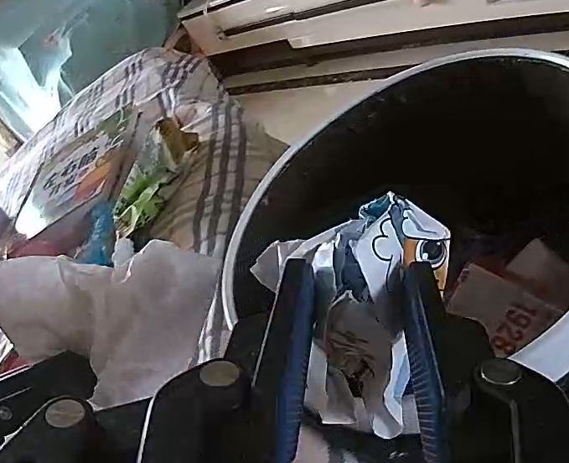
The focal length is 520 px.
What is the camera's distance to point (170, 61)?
68.1 centimetres

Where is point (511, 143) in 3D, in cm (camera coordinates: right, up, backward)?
(12.8, 4.7, -27.0)

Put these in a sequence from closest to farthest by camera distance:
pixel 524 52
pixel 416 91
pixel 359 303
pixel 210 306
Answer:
pixel 359 303 → pixel 210 306 → pixel 524 52 → pixel 416 91

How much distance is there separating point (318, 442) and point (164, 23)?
1.811 metres

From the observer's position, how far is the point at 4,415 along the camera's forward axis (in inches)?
5.68

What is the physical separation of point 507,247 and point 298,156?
0.142m

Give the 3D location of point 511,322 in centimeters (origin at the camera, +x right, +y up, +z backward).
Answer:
(12.0, -5.3, -25.8)

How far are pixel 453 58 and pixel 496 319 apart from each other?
0.146 metres

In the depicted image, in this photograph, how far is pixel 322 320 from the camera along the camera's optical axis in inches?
4.90

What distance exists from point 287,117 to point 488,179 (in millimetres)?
1173

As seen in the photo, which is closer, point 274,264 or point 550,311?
point 274,264

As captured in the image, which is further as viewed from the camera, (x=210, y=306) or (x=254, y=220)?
(x=254, y=220)

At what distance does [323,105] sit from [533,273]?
1.137 meters

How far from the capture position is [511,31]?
104.4 centimetres

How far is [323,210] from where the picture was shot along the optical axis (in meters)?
0.300

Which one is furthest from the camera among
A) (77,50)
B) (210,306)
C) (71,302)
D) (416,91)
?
(77,50)

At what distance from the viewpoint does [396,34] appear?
1256 mm

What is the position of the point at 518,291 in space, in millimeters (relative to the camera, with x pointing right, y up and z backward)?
(125, -36, -260)

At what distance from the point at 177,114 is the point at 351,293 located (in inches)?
17.21

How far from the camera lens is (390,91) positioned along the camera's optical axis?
0.278m

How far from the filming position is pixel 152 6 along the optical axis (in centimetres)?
170.7

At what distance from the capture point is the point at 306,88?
4.789 ft

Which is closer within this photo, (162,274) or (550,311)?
(162,274)
